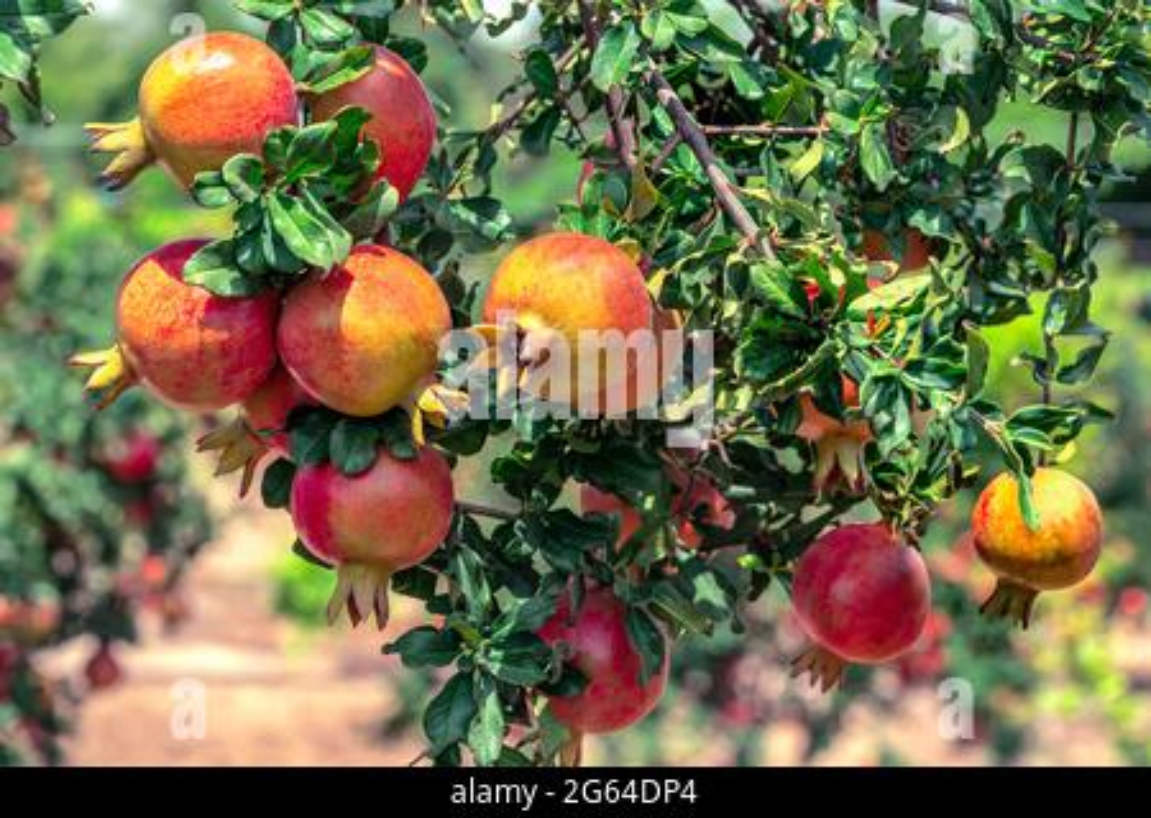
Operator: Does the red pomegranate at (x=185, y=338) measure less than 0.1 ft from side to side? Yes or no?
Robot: no
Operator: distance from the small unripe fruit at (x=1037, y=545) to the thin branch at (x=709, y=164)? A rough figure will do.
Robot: Somewhere around 1 ft.
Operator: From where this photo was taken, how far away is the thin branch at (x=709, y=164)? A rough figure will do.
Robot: The thin branch at (x=709, y=164) sits about 5 ft away.
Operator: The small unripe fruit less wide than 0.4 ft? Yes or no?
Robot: yes
